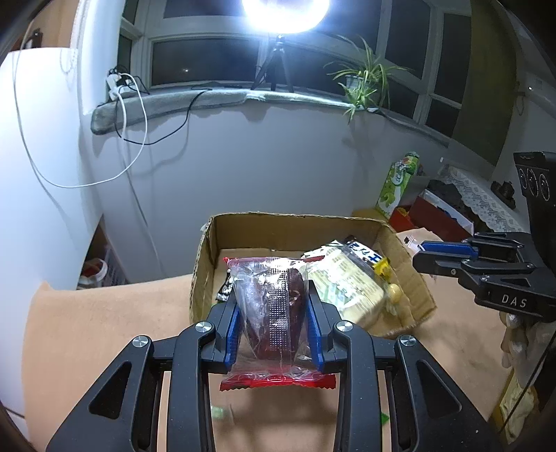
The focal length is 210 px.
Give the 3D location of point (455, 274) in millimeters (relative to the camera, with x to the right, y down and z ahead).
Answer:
(139, 34, 118)

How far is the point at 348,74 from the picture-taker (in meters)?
0.586

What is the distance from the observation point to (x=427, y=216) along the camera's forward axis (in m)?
0.695

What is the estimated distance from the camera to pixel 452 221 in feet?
2.021

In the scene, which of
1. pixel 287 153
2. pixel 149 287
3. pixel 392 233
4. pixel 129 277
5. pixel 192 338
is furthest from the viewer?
pixel 129 277

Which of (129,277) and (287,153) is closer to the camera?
(287,153)

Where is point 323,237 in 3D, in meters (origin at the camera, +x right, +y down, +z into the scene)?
(0.071, 0.010, 0.307)

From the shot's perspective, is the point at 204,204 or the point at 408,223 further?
the point at 408,223

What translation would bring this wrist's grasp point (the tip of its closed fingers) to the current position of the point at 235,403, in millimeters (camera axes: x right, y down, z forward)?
(-37, 129, 22)

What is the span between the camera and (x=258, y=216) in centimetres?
27.4

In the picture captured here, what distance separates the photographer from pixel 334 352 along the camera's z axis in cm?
6.7

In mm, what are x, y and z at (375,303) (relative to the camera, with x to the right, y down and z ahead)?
(115, 82, 215)

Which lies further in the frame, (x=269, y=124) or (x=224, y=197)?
(x=224, y=197)

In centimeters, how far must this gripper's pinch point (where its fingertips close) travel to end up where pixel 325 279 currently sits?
12.4

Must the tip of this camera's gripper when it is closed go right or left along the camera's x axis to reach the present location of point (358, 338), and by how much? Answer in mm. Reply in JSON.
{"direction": "right", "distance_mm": 32}

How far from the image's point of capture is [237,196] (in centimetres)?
66.7

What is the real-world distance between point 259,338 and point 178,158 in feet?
1.862

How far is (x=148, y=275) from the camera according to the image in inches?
29.12

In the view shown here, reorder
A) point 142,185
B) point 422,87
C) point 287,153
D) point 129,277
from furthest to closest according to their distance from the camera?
point 422,87
point 129,277
point 287,153
point 142,185

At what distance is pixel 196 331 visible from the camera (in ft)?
0.241

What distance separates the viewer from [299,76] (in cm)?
112.0

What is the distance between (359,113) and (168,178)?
64.6cm

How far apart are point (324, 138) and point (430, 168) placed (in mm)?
750

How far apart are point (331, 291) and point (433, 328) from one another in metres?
0.188

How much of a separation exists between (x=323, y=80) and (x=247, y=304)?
1.551 m

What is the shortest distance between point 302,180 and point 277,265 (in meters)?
0.649

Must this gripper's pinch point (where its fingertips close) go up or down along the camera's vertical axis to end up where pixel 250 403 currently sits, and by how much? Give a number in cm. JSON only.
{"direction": "down", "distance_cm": 12.9}
